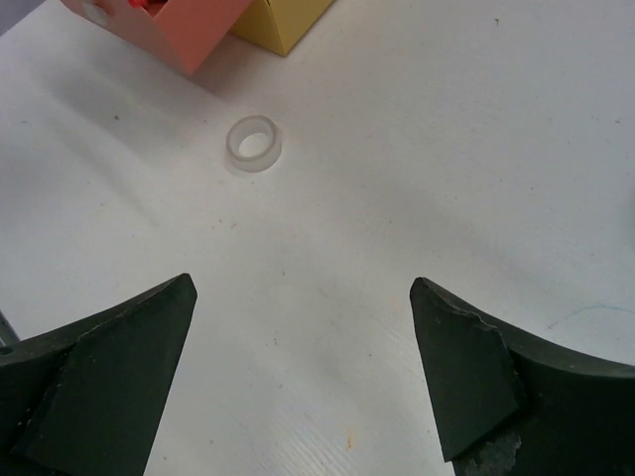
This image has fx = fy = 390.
> is the spot at pixel (416, 48) behind the spot at pixel (414, 417) depth-wise
(A) Yes (B) No
A
> Now find how far the spot at pixel (414, 417) is from the spot at pixel (105, 365).
(A) 4.6 inches (B) 2.2 inches (C) 9.5 inches
C
> Along the optical axis, what's the offset from the spot at pixel (487, 345) to the spot at pixel (495, 25)?
(A) 5.5 inches (B) 11.7 inches
B
> Can you see whether the spot at pixel (127, 267) or the spot at pixel (105, 365) is farther from the camera?
(A) the spot at pixel (105, 365) (B) the spot at pixel (127, 267)
B
> What is the depth value of the spot at pixel (85, 400)?
(A) 3.2 inches (B) 0.5 inches (C) 1.0 inches (D) 1.8 inches
A
> Quick check: how far is the spot at pixel (85, 400) from the spot at pixel (416, 48)?
(A) 10.9 inches (B) 16.2 inches (C) 4.9 inches (D) 7.3 inches
B
